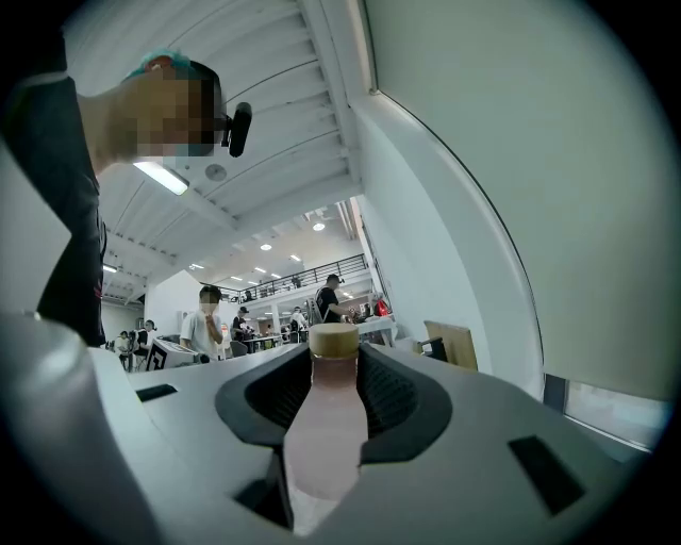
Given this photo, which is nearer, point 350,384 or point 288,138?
point 350,384

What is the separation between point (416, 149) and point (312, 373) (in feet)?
2.98

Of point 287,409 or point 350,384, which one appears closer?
point 287,409

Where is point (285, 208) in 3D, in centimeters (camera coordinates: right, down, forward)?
(-80.9, -90.6, 222.9)

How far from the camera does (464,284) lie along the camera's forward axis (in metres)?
0.48

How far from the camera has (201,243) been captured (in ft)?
8.07

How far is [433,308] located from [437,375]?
0.96 meters

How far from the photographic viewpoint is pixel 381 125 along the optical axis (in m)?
0.72

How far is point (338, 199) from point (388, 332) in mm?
1907

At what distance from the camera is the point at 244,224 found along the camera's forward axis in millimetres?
2330

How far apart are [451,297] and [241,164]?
2255 mm

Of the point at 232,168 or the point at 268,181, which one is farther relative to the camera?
the point at 268,181

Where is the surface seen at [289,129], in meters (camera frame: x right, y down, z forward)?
(-0.511, -1.419, 1.286)

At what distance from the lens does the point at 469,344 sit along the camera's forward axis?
46.1 centimetres

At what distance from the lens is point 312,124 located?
129.6 centimetres

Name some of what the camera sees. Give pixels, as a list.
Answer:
- bottle (322, 447)

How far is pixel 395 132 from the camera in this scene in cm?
68.0

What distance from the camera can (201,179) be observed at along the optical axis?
55.16 inches
